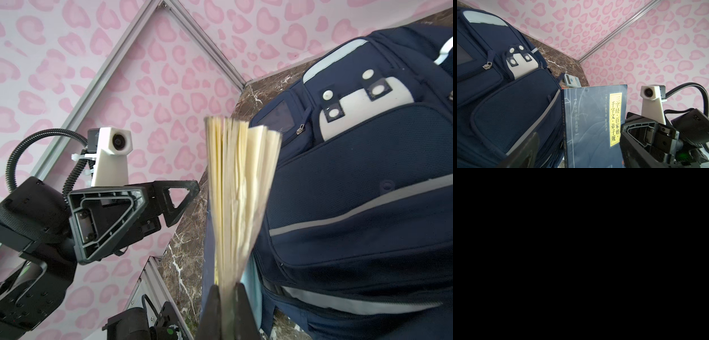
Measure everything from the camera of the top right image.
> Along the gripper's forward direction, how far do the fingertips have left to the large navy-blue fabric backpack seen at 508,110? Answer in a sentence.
Along the gripper's pointing direction, the large navy-blue fabric backpack seen at 508,110 lies ahead of the fingertips by 3.6 inches.
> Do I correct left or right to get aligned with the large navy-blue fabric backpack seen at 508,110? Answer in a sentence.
The side of the gripper that the large navy-blue fabric backpack seen at 508,110 is on is the left.
